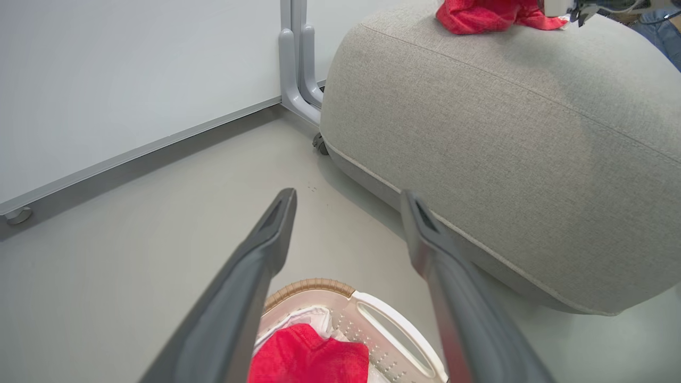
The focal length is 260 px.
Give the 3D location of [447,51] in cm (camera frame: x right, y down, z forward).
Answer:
(14.2, -20.4, 34.8)

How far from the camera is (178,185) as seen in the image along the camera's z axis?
0.559 metres

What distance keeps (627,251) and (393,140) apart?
0.327m

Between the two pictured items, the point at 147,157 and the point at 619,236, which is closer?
the point at 619,236

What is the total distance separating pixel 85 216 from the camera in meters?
0.474

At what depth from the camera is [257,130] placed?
2.392 ft

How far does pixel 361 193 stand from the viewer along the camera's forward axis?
24.54 inches

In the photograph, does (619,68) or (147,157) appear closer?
(619,68)

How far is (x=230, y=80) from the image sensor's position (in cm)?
58.0

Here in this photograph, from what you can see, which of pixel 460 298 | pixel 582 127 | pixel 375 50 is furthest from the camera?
pixel 375 50

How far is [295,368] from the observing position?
0.861ft

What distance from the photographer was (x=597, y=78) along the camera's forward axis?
295mm

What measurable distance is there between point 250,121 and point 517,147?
67.7 cm

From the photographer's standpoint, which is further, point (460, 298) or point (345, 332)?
point (345, 332)

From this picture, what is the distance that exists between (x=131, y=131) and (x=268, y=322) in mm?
468

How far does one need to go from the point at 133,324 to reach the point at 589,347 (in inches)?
29.88

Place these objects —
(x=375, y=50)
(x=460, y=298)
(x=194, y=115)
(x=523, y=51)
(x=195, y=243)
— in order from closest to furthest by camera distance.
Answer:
(x=460, y=298)
(x=523, y=51)
(x=375, y=50)
(x=195, y=243)
(x=194, y=115)

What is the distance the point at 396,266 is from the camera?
507mm

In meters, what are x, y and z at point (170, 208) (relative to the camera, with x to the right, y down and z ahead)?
(-0.357, 0.016, 0.518)

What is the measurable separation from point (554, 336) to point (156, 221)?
77.1cm

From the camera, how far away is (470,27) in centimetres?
34.0

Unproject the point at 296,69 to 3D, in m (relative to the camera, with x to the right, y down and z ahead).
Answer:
(-0.132, -0.365, 0.711)

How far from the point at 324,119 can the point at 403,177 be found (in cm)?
20.1
